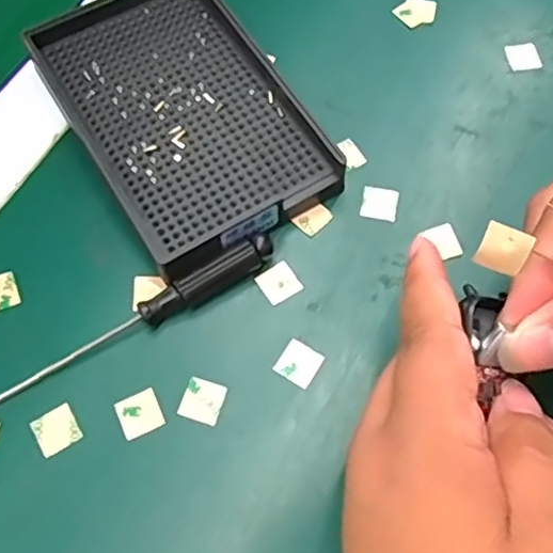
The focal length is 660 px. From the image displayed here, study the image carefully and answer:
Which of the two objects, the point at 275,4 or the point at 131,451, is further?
the point at 275,4

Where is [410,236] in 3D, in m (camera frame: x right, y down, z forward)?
(0.059, -0.018, 0.287)

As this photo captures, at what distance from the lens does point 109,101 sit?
0.30 metres

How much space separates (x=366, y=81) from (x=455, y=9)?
2.71 inches

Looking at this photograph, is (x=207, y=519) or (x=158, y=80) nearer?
(x=207, y=519)

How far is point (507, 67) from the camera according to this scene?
1.058 ft

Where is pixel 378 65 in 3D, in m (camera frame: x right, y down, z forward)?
(0.051, -0.105, 0.323)

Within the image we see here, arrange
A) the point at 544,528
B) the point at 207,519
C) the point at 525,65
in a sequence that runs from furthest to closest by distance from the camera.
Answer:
the point at 525,65, the point at 207,519, the point at 544,528

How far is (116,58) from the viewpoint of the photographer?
308 millimetres

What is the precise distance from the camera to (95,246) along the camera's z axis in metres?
0.29

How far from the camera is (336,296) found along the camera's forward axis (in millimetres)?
278

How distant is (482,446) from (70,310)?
17.5 centimetres

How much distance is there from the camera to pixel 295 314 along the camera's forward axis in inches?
10.81

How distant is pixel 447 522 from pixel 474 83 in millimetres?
226

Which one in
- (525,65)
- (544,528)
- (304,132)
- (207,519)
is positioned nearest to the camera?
(544,528)

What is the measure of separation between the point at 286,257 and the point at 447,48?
14.3cm

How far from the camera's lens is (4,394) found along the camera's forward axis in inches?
10.34

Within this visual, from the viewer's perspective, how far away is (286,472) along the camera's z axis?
0.25 metres

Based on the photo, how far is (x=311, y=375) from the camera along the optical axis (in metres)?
0.27

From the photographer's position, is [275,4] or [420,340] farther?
[275,4]

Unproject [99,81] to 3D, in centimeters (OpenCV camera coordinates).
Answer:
(-8.1, -8.9, 30.2)

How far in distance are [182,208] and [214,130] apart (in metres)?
0.04

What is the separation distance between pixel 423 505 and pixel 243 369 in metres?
0.11
